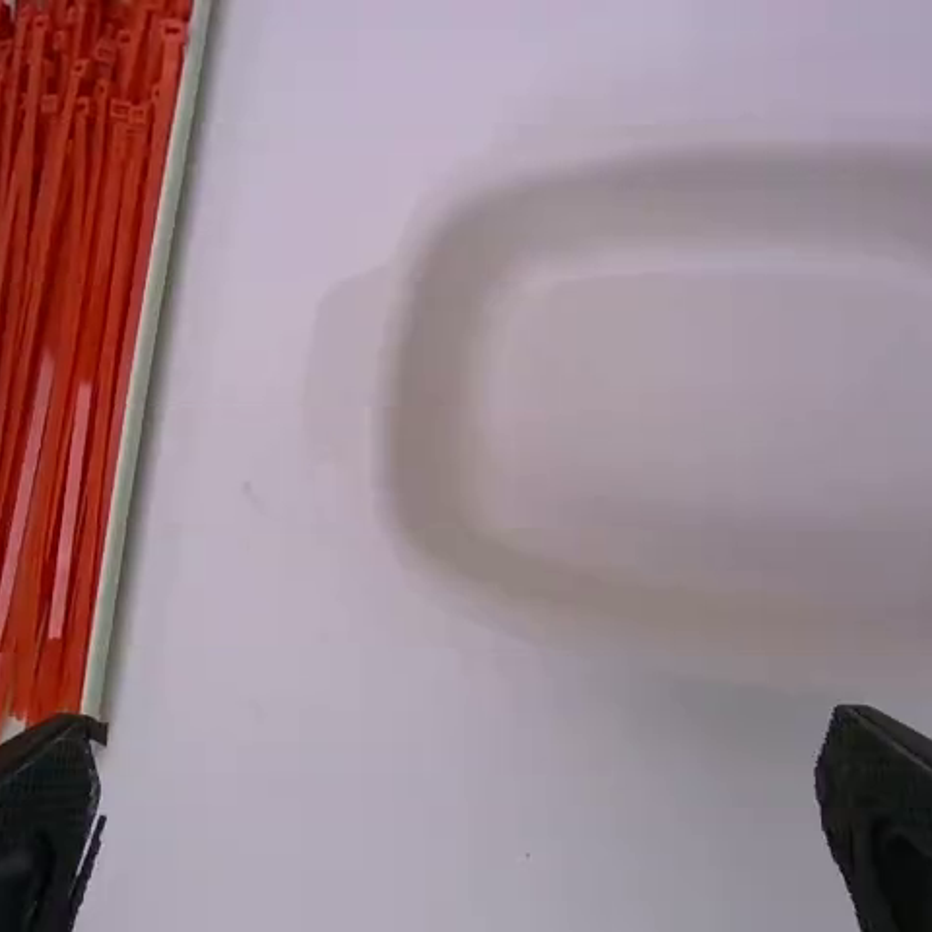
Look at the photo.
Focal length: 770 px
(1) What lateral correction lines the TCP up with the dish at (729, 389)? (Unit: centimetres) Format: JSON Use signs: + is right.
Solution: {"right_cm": 8.1}
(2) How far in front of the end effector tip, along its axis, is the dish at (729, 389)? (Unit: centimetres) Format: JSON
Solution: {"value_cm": 15.2}
